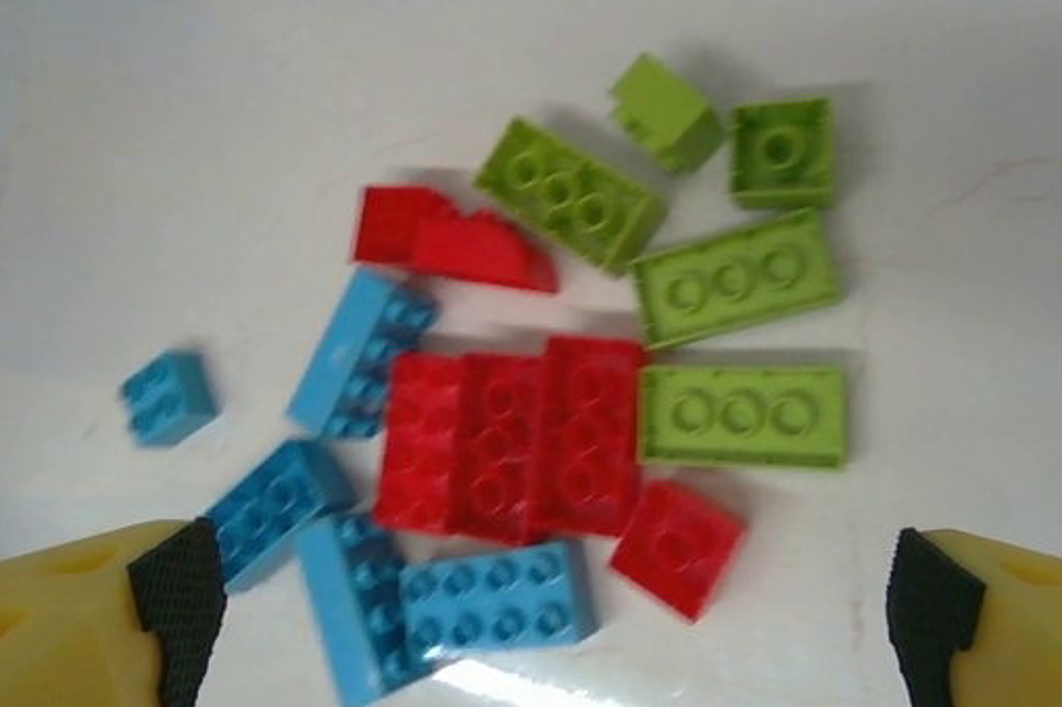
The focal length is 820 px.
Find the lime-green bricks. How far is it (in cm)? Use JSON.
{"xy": [741, 411], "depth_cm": 26.2}
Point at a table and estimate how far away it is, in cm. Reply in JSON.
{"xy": [1008, 23], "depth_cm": 26.0}
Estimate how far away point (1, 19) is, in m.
0.490
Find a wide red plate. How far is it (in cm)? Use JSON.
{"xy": [508, 441], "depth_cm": 28.2}
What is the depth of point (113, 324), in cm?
40.1
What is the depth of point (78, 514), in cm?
38.7
